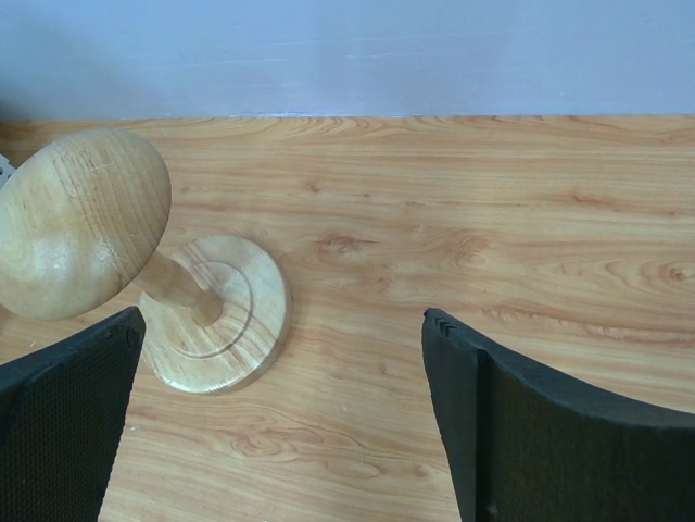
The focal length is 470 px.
Query: Guess how far the point at x=330, y=412 is from the lens. (in cm)
Result: ~39.6 centimetres.
Query: What's the depth of the point at x=260, y=122 in this frame (cm)?
Result: ~52.5 centimetres.
Query: The point at x=130, y=191 and the point at x=519, y=91: which of them is farther from the lens?
Result: The point at x=519, y=91.
Query: Give me the direct distance from the point at x=260, y=122 to the point at x=330, y=412. (in cm)
Result: ~32.6 centimetres.
